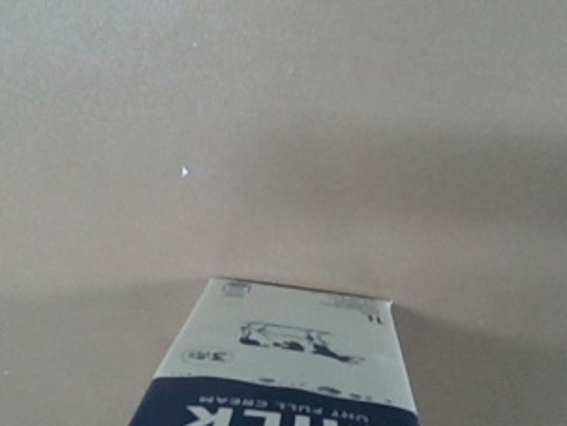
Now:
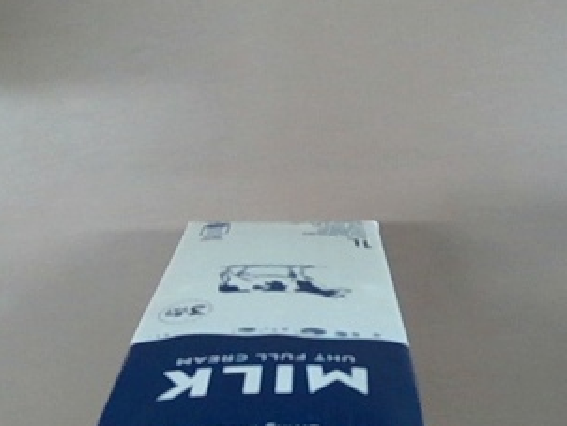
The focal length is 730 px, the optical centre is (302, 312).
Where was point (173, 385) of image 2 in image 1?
moved
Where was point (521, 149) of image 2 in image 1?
out of view
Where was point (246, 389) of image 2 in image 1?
moved
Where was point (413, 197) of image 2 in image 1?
out of view
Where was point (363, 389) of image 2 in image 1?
moved
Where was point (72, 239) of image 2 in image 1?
[313, 97]
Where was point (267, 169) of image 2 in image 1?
out of view
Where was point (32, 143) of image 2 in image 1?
out of view
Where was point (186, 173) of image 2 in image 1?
[481, 25]
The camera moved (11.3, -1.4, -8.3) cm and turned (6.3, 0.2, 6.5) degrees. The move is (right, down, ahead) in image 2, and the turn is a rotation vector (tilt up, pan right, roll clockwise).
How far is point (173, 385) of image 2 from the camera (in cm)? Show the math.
In image 1: it moved, so can't triangulate
Estimated depth ~ 16.4 cm
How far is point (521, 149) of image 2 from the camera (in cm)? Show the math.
In image 1: out of view, so can't triangulate
Estimated depth ~ 36.3 cm
